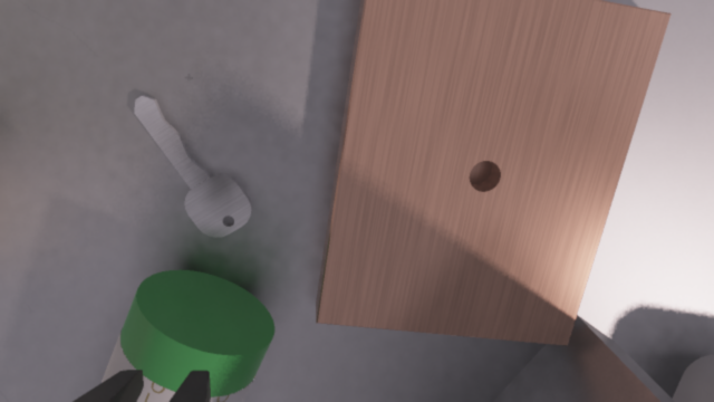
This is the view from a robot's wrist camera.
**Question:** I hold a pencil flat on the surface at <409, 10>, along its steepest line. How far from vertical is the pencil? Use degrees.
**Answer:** About 90 deg

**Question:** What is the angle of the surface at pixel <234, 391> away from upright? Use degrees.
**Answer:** About 42 deg

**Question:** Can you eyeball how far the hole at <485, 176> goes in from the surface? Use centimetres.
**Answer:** About 1 cm

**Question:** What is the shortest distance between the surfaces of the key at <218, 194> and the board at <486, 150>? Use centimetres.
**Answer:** About 3 cm

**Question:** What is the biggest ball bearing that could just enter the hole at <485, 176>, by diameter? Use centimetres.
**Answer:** About 1 cm

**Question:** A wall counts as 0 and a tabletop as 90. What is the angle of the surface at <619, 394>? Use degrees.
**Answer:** About 0 deg

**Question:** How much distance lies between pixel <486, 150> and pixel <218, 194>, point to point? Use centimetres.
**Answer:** About 9 cm

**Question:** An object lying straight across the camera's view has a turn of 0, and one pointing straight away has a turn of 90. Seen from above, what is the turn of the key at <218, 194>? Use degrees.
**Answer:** About 59 deg

